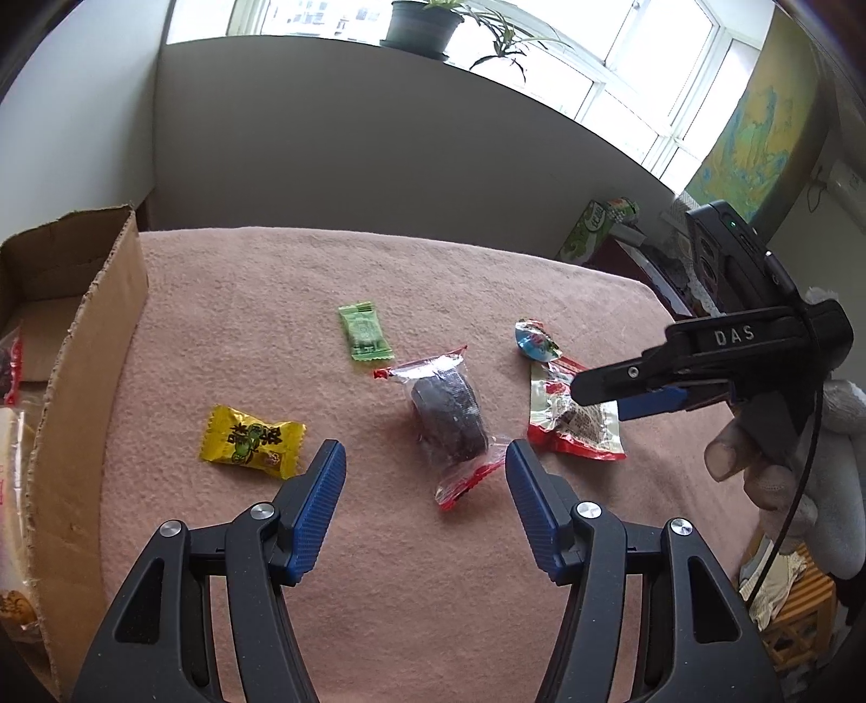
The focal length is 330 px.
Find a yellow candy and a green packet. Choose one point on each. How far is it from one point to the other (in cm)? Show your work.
Yellow candy: at (236, 438), depth ≈ 13.2 cm
Green packet: at (362, 325), depth ≈ 20.2 cm
Gap across the image ≈ 7.4 cm
Depth gap = 20.2 − 13.2 = 7.0 cm
Straight-line distance = √(gap across the image² + depth gap²) = √(7.4² + 7.0²) = 10.2 cm
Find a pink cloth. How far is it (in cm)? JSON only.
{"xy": [419, 604], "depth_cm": 11.5}
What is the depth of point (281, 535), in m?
0.068
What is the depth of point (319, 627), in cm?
9.6
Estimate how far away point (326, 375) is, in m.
0.177
